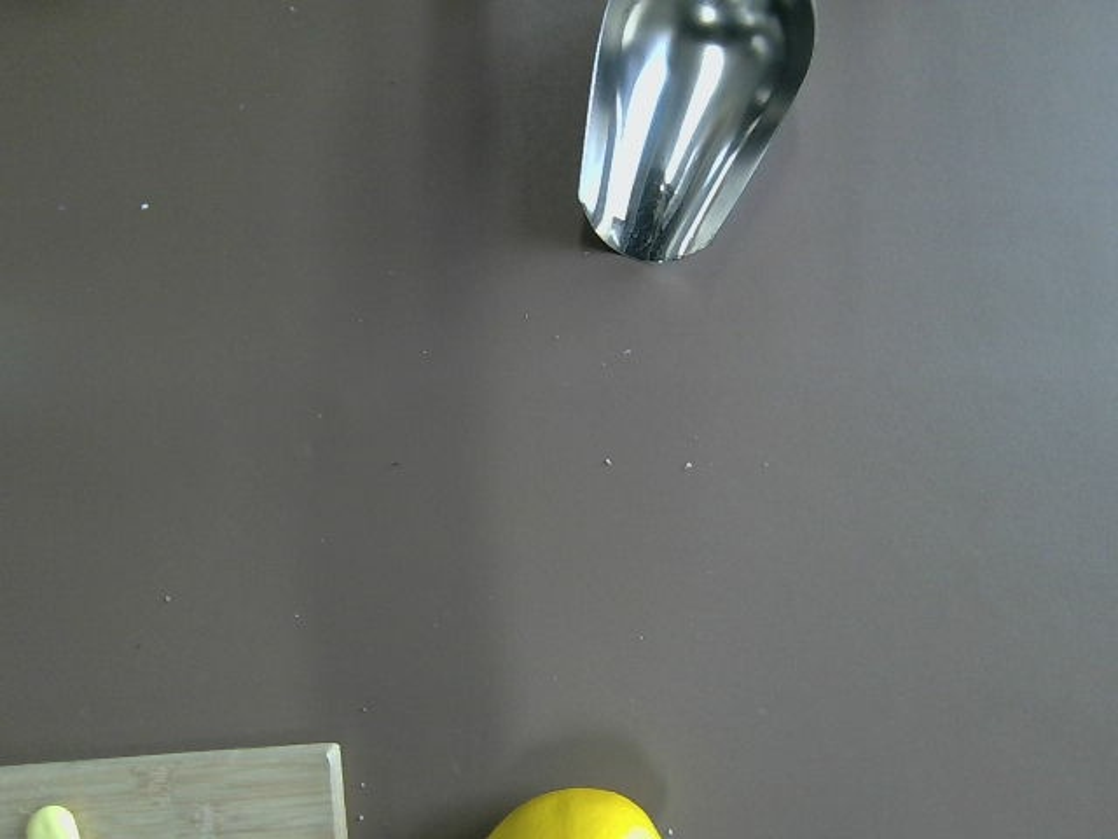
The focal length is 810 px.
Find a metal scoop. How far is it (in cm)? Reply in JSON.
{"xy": [696, 83], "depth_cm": 38.3}
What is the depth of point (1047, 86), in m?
0.402
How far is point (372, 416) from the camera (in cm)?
40.6
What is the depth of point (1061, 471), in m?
0.394
